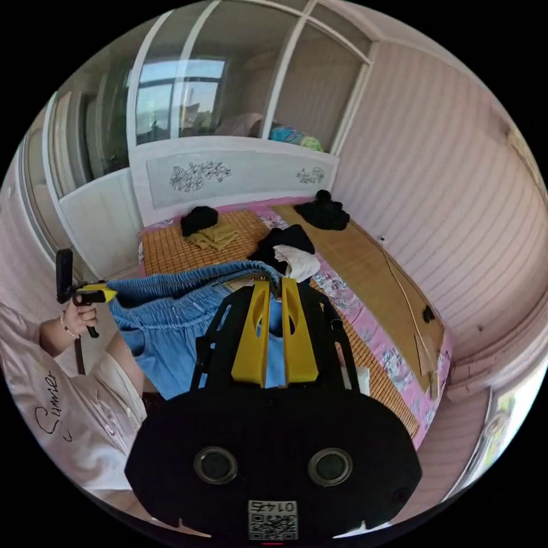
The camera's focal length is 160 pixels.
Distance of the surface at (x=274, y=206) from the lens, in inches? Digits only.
48.4

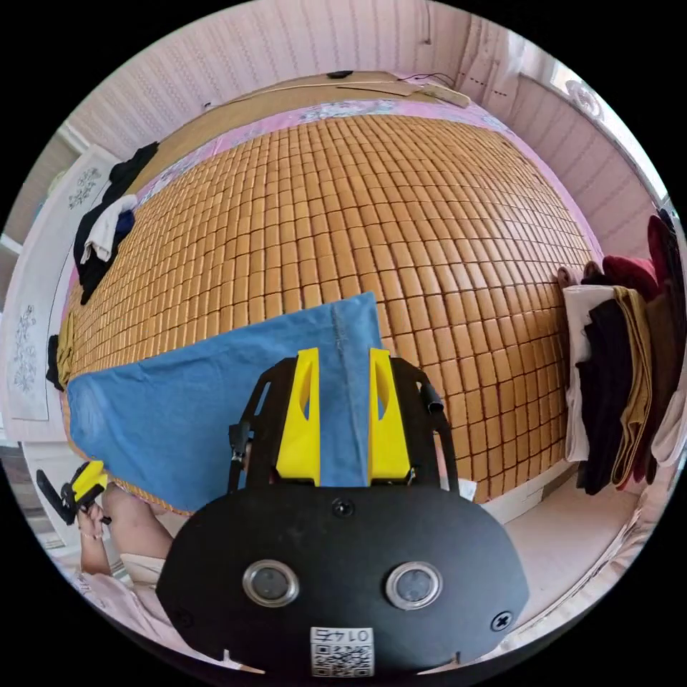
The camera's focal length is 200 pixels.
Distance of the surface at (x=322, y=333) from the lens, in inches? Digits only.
8.2

